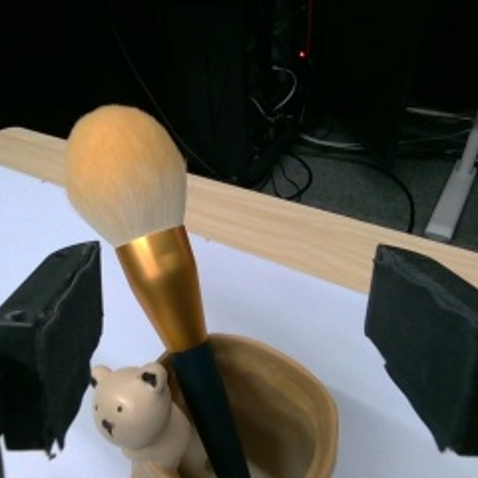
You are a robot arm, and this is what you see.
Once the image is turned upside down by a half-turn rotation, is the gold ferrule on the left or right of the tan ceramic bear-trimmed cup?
right
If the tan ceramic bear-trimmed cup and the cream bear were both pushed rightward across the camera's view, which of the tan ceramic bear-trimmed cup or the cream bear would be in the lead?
the tan ceramic bear-trimmed cup
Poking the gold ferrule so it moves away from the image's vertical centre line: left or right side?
right
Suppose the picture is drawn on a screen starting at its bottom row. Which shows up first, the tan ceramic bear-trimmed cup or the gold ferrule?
the tan ceramic bear-trimmed cup
